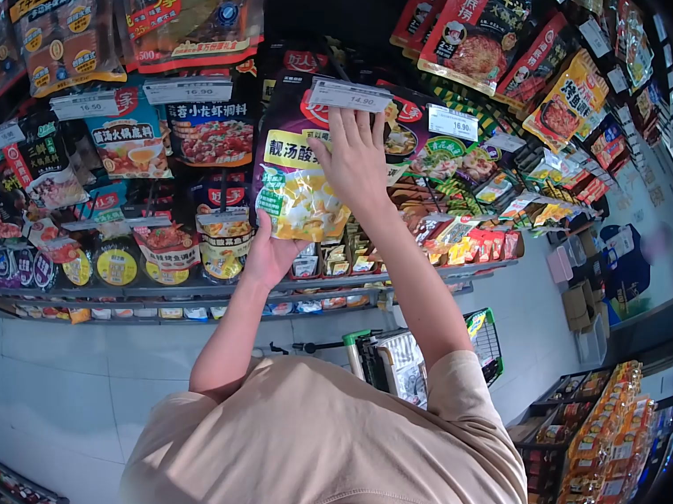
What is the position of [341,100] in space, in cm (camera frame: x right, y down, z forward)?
(1.0, -19.0, 30.4)

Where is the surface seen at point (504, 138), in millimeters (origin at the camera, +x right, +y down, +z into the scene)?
(316, -204, 401)

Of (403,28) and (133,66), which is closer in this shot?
(133,66)

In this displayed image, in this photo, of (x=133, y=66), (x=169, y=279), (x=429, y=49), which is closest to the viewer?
(x=133, y=66)

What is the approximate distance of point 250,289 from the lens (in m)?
0.43

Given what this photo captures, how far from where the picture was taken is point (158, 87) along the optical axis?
206 millimetres

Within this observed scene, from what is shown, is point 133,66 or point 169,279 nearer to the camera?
point 133,66

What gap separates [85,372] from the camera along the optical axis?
37.34 inches

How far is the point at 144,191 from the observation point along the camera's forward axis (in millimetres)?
505

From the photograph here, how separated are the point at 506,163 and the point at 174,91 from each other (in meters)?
0.91

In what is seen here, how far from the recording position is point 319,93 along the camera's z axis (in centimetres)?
28.7

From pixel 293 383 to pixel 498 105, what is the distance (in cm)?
82.2

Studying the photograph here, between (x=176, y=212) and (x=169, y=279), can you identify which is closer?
(x=176, y=212)

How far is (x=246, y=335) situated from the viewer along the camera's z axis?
43.6cm

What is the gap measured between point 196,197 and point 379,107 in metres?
0.45

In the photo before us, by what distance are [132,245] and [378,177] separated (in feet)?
2.72

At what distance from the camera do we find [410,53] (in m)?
0.30

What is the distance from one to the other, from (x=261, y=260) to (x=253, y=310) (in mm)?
90

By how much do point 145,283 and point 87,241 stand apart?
0.950 feet

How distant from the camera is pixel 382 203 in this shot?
37.6 cm

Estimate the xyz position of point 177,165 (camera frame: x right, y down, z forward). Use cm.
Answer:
(-37.4, -20.7, 54.1)

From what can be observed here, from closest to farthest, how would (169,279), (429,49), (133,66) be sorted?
(133,66)
(429,49)
(169,279)

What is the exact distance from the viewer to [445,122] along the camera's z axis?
0.34 m
